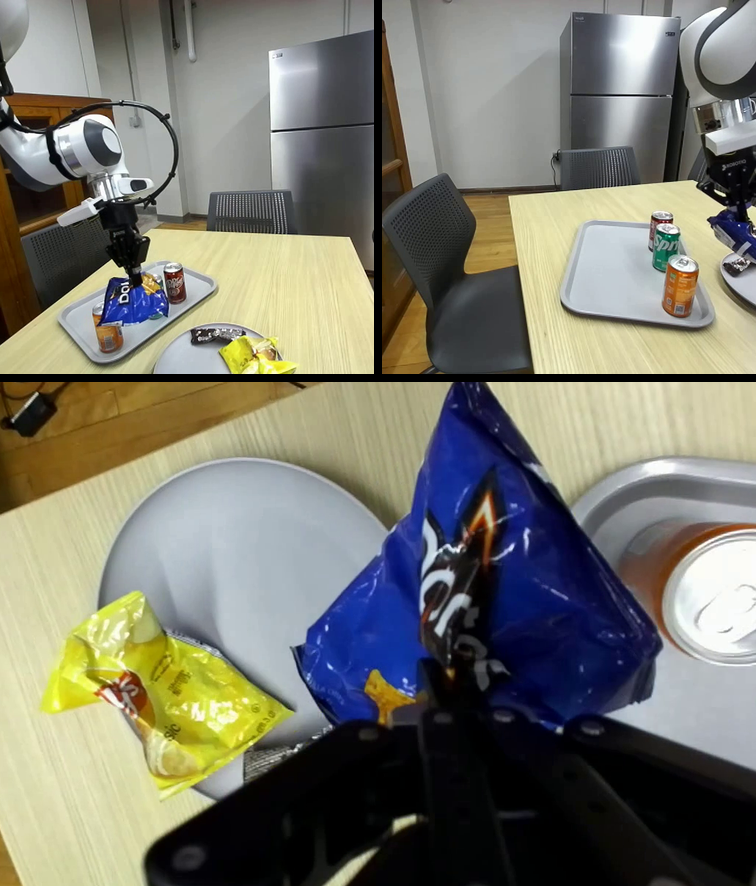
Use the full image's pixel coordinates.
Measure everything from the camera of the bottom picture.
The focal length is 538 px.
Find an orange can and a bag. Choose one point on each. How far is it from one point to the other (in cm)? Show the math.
Orange can: pixel (737, 591), depth ≈ 21.0 cm
Bag: pixel (546, 620), depth ≈ 14.4 cm
Difference in the image plane ≈ 10.0 cm
Depth difference = 21.0 - 14.4 = 6.6 cm
Distance = sqrt(difference in the image plane^2 + depth difference^2) = sqrt(10.0^2 + 6.6^2) = 12.0 cm
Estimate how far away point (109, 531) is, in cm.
42.1
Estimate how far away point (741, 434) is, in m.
0.29
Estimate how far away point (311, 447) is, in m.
0.36
